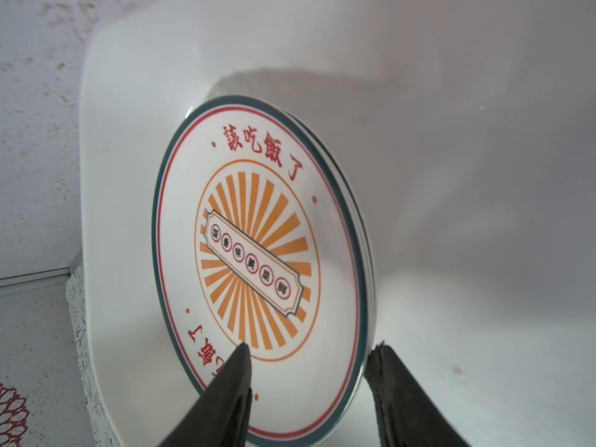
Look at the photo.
I'm trying to tell which is farther from the camera, the point at (567,121) or the point at (266,281). The point at (266,281)
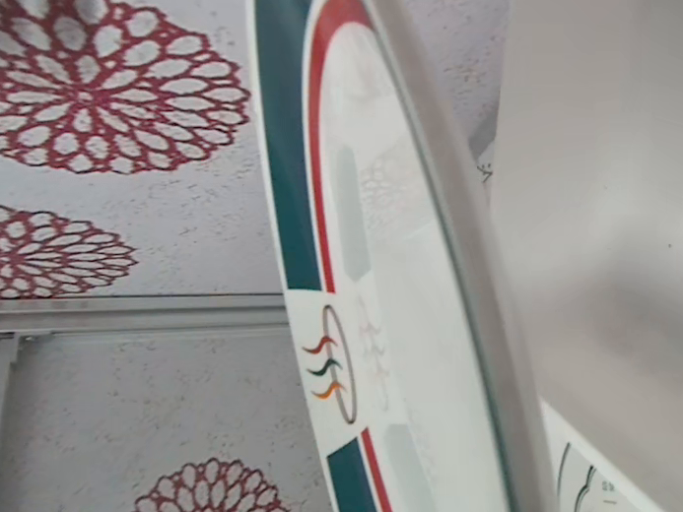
I'm trying to tell which is farther from the camera, the point at (550,98) or the point at (206,288). The point at (206,288)
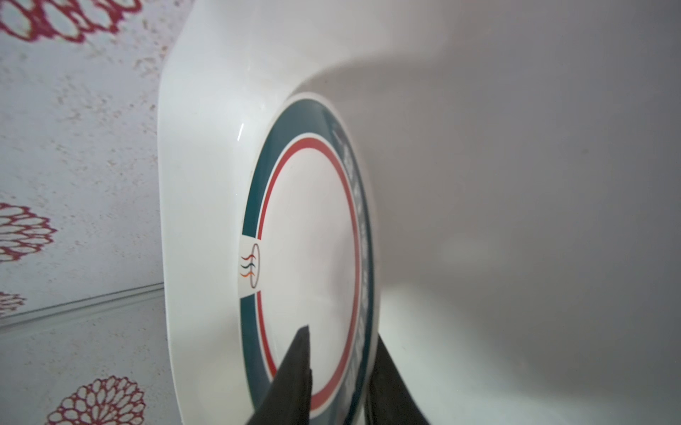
I'm trying to tell which is farther from the camera, the point at (235,53) or the point at (133,307). The point at (133,307)
